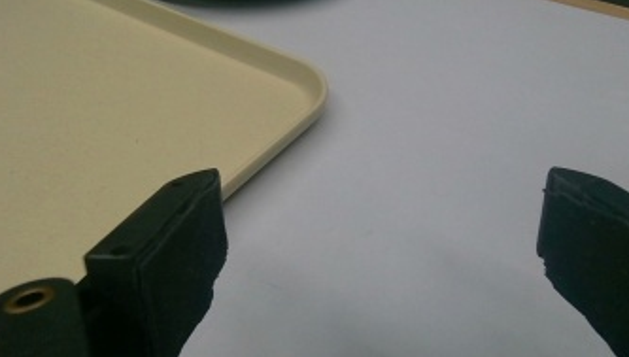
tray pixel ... [297, 121]
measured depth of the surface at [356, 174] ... 19.6 cm
